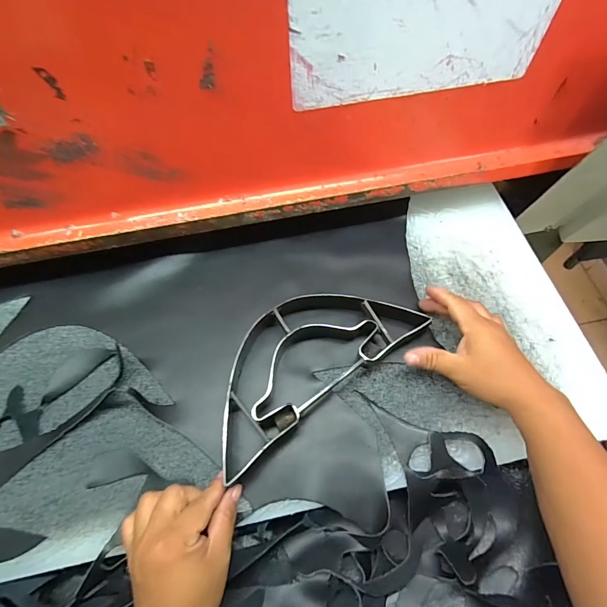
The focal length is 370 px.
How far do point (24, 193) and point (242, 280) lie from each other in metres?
0.237

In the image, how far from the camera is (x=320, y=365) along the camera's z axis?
413 millimetres

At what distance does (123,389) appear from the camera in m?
0.364

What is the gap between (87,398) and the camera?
39.7 cm

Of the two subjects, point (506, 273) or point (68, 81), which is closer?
point (68, 81)

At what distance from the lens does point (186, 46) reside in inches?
11.74

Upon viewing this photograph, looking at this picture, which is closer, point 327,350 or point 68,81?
point 68,81

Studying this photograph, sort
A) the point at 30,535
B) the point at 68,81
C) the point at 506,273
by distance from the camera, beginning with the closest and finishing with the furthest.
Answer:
the point at 68,81 → the point at 30,535 → the point at 506,273

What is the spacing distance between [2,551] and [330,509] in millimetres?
298

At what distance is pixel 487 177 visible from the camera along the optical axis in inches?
18.30

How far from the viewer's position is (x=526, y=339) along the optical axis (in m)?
0.425

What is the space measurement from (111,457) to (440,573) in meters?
0.341

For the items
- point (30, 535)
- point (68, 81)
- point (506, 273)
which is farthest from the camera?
point (506, 273)

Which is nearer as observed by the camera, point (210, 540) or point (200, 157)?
point (210, 540)

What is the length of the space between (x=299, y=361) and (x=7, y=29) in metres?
0.363

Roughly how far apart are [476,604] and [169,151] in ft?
1.712

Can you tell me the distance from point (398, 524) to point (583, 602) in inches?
5.88

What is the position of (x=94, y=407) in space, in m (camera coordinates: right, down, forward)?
(-0.221, 0.110, 0.392)

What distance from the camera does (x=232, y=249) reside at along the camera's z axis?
1.602ft

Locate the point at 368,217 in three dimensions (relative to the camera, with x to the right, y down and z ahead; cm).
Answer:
(8.9, -11.9, 50.0)

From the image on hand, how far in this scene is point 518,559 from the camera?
350mm

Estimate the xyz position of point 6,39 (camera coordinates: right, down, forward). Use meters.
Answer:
(-0.212, -0.188, 0.263)

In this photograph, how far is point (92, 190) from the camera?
0.389m
